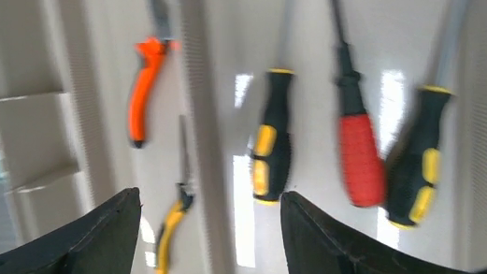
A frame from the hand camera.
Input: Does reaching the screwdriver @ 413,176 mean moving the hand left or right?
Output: right
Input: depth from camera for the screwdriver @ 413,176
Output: 21.1 cm
